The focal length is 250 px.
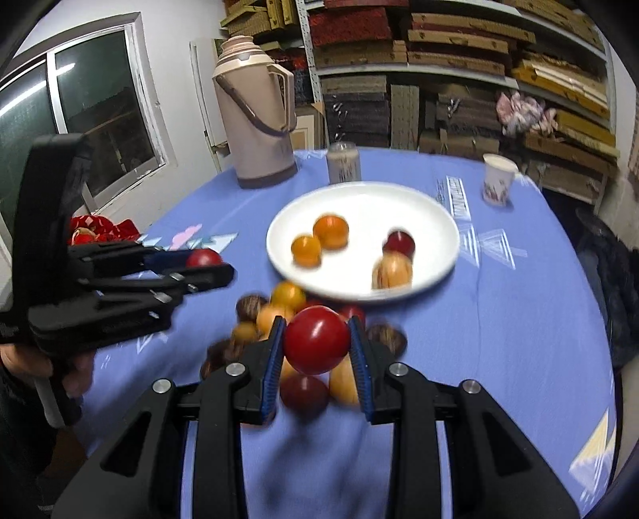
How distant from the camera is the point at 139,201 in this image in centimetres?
111.9

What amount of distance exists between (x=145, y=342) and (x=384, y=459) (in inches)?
12.06

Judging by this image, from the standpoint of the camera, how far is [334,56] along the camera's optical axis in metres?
1.003

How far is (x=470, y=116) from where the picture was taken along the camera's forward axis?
0.930 meters

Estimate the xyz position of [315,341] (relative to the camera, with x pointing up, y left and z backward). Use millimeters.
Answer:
(-33, 0, -101)

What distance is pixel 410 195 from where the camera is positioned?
1.206 ft

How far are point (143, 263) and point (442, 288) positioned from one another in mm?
301

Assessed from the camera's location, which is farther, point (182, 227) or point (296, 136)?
point (296, 136)

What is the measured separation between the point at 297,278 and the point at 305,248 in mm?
48

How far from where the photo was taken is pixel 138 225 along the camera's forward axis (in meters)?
1.147

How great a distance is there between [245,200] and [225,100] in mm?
240

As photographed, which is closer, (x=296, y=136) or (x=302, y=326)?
(x=302, y=326)

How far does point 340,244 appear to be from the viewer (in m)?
0.318

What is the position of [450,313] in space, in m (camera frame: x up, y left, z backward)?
(-0.054, -0.145, -0.232)

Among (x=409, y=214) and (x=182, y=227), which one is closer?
(x=409, y=214)

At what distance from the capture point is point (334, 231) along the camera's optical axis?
305mm

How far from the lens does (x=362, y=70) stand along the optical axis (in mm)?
1019
